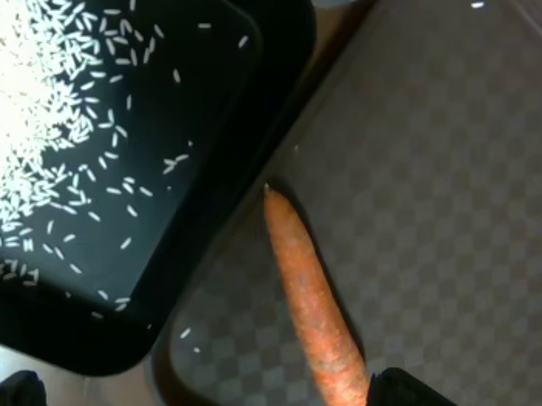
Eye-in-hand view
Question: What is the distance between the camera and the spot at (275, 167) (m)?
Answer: 0.256

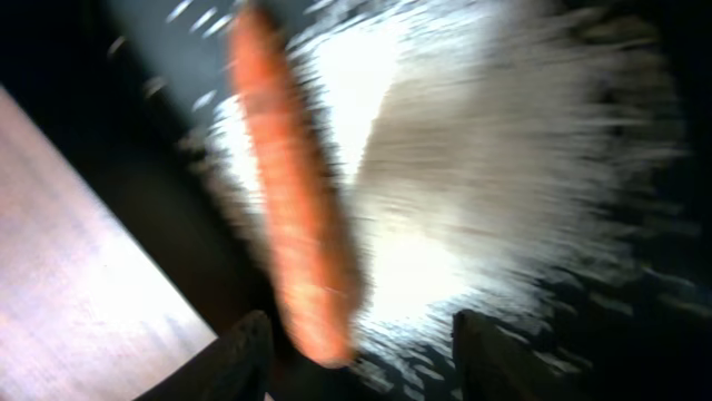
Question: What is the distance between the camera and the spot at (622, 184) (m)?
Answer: 0.142

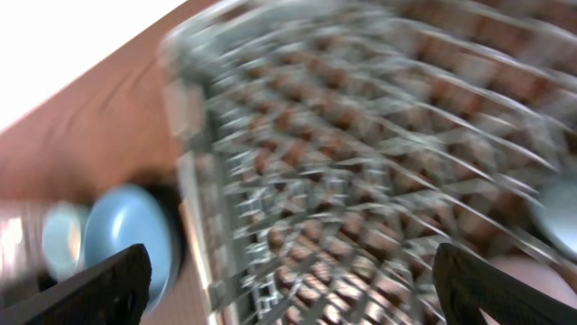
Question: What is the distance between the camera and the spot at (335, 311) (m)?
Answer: 0.370

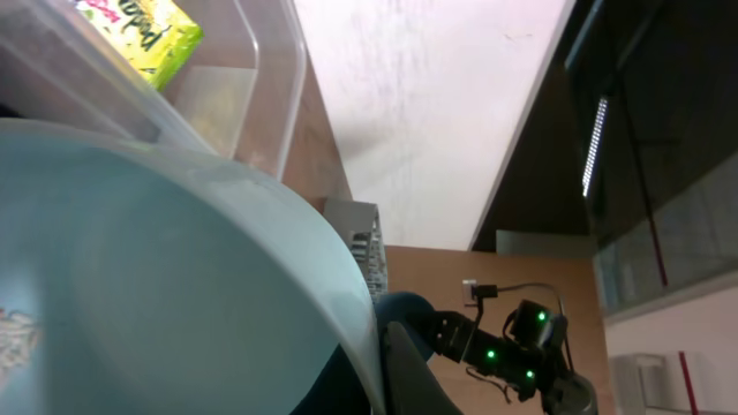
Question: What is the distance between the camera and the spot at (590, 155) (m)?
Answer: 2.624

